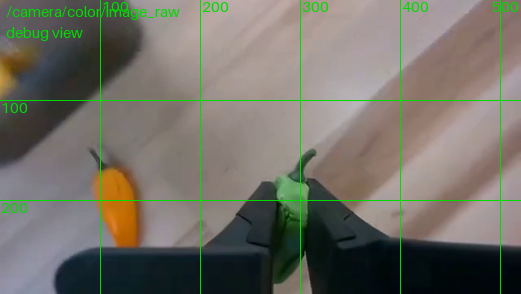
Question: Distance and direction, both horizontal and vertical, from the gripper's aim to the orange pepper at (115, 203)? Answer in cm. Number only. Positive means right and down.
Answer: -8.8, 2.0

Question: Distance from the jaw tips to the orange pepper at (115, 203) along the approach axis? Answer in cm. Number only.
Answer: 2.5

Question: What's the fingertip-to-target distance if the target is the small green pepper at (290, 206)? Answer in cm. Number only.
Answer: 2.5

